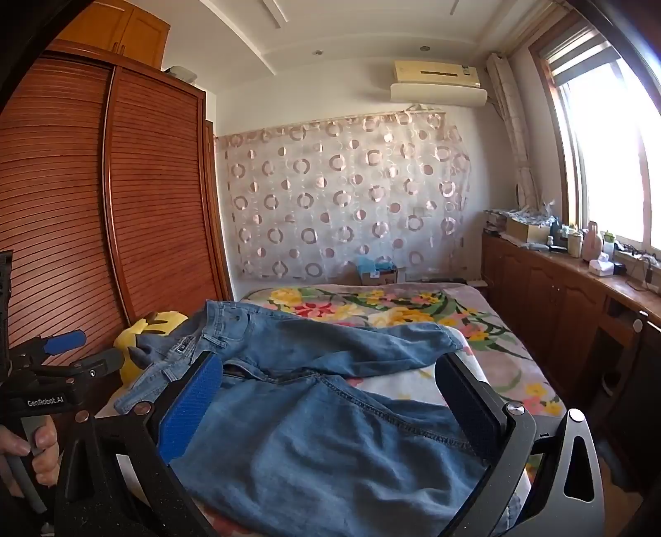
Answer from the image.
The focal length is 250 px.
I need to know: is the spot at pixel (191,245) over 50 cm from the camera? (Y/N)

Y

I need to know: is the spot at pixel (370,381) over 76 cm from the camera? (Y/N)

N

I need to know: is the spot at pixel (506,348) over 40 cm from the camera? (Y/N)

Y

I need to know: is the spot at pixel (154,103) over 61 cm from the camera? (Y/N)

Y

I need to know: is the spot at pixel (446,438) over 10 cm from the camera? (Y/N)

Y

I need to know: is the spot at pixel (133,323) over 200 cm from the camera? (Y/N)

N

